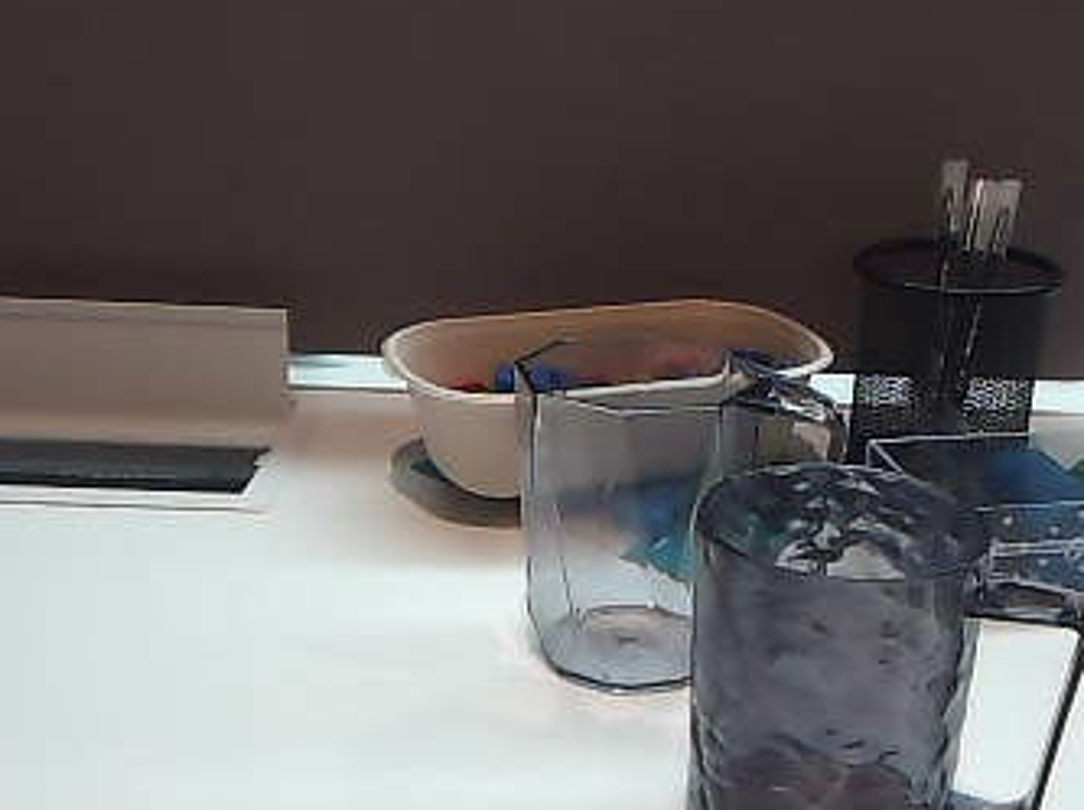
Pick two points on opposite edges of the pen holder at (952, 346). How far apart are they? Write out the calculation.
Physical span ≈ 7.8 cm
Opposite edges: (859, 348), (1038, 352)
Span in pixels = √((1038 - 859)² + (352 - 348)²) = 179 px
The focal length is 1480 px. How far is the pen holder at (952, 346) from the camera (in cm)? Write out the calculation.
Depth = focal length · physical span / span in pixels = 1480 · 7.8 / 179 = 64.5 cm
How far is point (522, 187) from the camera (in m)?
0.697
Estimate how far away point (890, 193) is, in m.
0.696
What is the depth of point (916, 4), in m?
0.660
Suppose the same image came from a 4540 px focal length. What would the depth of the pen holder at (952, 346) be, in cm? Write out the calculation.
Depth = focal length · physical span / span in pixels = 4540 · 7.8 / 179 = 197.8 cm
